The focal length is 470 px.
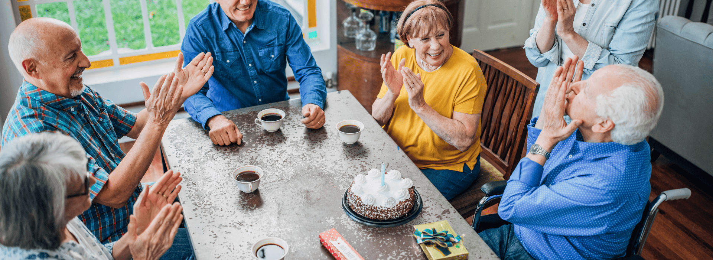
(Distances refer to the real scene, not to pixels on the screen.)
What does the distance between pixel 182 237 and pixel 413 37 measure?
45.6 inches

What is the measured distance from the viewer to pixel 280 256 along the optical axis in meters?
1.21

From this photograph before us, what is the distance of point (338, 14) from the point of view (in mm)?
3621

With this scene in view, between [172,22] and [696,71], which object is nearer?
[696,71]

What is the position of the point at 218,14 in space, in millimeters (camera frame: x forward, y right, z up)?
(2164, -631, 531)

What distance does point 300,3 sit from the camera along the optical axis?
376 cm

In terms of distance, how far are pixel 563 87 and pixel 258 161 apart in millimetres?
1032

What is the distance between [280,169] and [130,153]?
475 mm

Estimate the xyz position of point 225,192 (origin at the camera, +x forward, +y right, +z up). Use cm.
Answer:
(152, -42, -20)

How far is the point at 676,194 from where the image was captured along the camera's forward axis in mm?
1367

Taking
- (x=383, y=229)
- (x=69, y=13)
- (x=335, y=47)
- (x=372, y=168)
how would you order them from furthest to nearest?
(x=335, y=47)
(x=69, y=13)
(x=372, y=168)
(x=383, y=229)

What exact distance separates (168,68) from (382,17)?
1.69m

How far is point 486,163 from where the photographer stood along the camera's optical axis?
2.22 meters

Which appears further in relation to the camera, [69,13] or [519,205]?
[69,13]

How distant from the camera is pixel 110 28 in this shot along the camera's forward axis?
3268 mm

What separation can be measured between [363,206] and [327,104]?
0.88m

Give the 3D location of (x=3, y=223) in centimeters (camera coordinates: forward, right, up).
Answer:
(95, -71, -19)

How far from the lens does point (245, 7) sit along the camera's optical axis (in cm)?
210

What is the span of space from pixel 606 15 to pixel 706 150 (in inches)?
49.1

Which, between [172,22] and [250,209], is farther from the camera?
[172,22]

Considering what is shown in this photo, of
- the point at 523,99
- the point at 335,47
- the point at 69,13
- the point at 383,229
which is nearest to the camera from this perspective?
the point at 383,229

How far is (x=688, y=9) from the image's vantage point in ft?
15.1

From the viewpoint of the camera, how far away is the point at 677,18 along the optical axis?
2717mm
